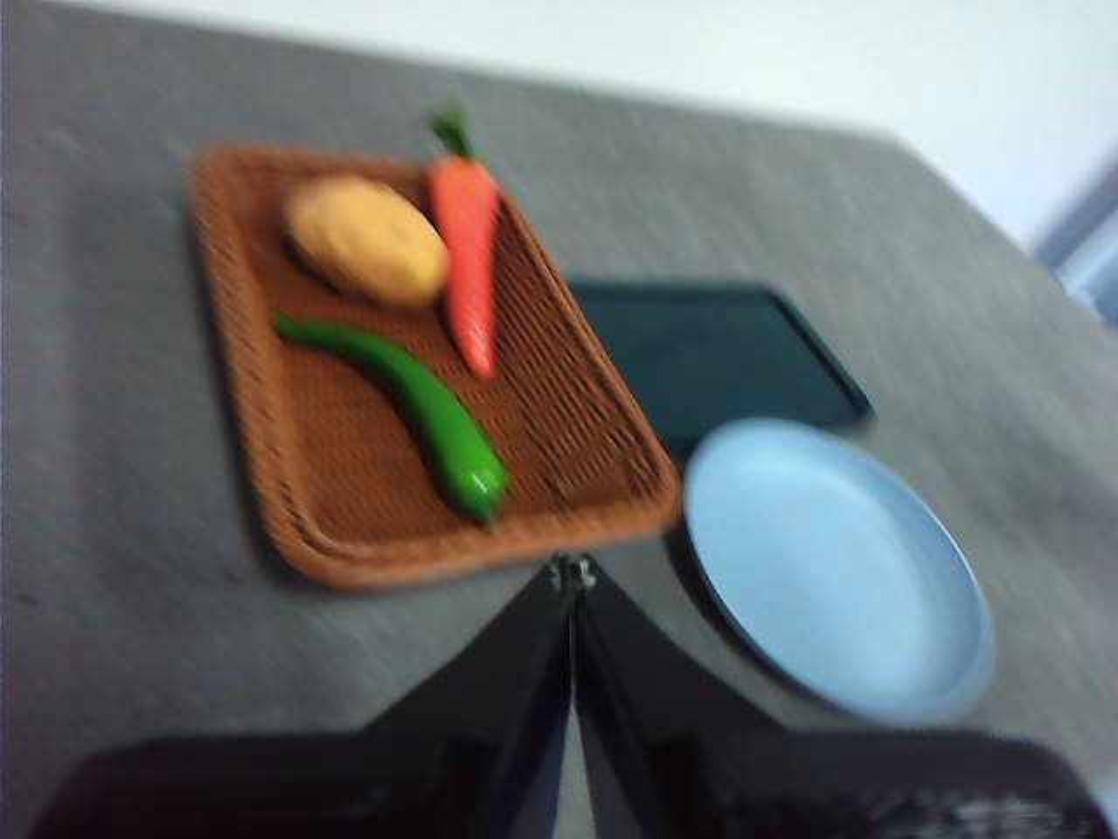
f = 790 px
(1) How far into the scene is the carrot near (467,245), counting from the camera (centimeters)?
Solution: The carrot near (467,245) appears at a camera distance of 47.4 centimeters.
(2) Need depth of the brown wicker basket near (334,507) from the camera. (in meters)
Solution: Looking through the camera, the brown wicker basket near (334,507) is about 0.373 meters away.
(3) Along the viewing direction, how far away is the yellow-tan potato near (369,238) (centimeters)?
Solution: The estimated depth of the yellow-tan potato near (369,238) from the camera is 43.7 centimeters.
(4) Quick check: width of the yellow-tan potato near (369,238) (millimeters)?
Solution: In reality, the yellow-tan potato near (369,238) is 95 millimeters wide.
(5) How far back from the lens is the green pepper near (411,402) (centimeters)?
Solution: The estimated depth of the green pepper near (411,402) from the camera is 40.8 centimeters.
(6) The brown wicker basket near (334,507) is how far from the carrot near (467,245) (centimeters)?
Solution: The vector from the carrot near (467,245) to the brown wicker basket near (334,507) has a length of 18.4 centimeters.
